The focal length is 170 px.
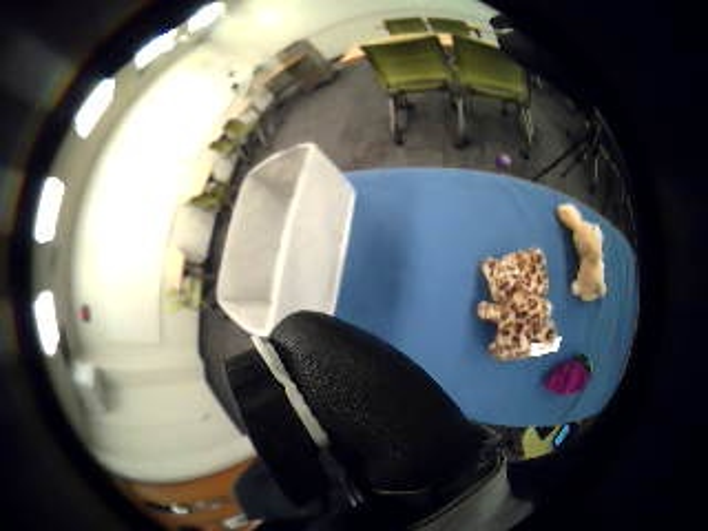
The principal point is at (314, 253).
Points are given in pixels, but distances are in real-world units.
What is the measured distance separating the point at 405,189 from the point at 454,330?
28.9cm

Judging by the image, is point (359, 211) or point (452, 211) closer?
point (452, 211)

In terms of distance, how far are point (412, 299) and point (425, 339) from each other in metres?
0.078

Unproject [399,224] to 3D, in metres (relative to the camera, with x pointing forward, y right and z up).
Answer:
(0.318, 0.168, 0.059)

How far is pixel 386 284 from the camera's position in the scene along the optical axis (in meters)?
0.316

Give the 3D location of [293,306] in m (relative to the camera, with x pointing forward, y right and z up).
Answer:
(0.277, -0.036, -0.087)

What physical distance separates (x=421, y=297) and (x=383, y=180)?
26.0 centimetres

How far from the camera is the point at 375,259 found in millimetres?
335

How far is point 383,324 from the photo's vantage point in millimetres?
304

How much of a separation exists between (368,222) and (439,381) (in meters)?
0.349

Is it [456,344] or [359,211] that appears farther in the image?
[359,211]

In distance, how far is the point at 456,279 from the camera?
9.48 inches

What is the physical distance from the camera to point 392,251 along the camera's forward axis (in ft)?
1.046

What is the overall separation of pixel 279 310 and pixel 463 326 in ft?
1.025

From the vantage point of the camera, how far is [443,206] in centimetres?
27.0

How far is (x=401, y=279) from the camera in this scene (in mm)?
300

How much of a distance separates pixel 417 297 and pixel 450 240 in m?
0.121

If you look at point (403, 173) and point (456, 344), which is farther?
point (403, 173)

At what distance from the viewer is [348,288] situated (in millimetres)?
358

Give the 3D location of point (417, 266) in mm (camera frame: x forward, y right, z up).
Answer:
(287, 188, -23)

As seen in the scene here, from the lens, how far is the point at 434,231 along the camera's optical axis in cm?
27.6
